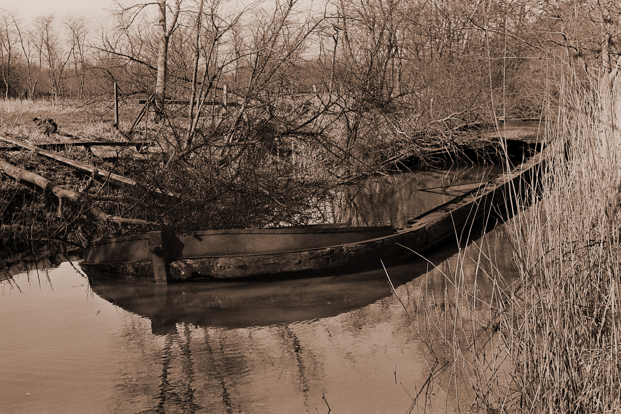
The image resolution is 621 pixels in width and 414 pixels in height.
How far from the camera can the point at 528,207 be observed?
11.3 ft

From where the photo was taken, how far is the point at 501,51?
45.8 ft

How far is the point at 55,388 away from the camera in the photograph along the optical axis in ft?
13.7

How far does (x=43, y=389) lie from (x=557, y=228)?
12.6 feet

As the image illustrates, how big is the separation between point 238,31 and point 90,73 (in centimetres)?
457

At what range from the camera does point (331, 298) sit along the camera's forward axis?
627cm

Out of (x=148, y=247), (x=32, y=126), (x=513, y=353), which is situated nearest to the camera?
(x=513, y=353)

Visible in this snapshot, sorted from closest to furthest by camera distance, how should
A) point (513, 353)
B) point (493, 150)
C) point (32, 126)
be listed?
point (513, 353) < point (32, 126) < point (493, 150)

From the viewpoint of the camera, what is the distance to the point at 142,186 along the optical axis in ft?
24.1

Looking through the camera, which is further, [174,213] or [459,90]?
[459,90]

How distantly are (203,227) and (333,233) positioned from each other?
1.82 m

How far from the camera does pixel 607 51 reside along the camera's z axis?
3680 millimetres

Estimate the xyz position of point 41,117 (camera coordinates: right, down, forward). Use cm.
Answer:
(-903, -300, 1800)

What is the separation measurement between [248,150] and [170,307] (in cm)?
284

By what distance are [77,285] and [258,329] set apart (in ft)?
10.3

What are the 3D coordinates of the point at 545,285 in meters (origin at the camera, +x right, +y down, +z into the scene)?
(1.23, 0.41, 2.81)

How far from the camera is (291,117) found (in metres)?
9.74

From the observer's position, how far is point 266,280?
6.87 meters

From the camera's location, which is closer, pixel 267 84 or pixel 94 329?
pixel 94 329

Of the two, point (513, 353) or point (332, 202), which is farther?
point (332, 202)

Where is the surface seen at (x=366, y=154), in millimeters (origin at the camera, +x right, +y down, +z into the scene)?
(1395, -1318, 13422)

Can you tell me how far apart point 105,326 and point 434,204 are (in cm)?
800

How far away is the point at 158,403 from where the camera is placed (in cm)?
383
